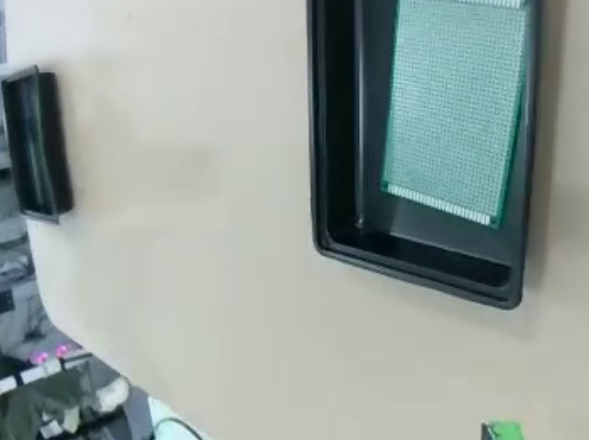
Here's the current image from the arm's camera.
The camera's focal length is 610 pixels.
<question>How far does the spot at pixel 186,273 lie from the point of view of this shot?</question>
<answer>54.3 cm</answer>
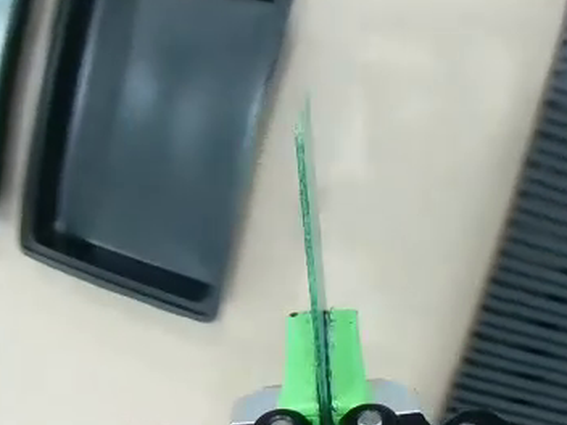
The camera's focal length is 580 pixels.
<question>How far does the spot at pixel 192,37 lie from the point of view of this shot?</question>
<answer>31.8 cm</answer>
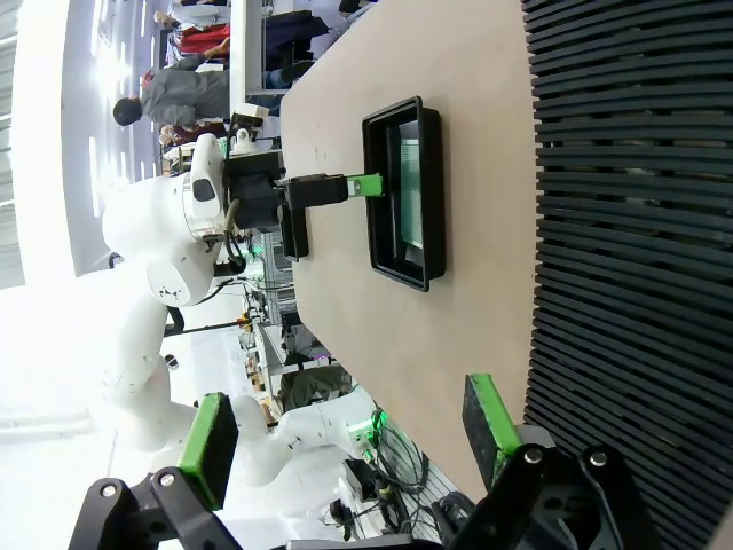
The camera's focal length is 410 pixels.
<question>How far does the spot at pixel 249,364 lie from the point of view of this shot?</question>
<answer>261.7 cm</answer>
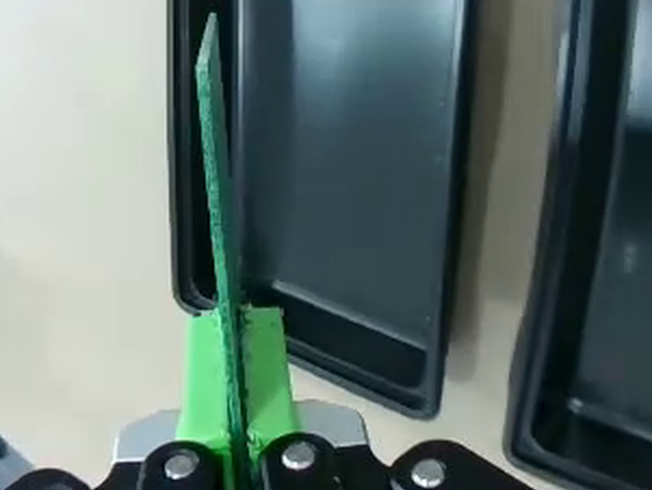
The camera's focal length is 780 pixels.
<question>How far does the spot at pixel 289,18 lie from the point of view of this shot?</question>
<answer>30.3 cm</answer>
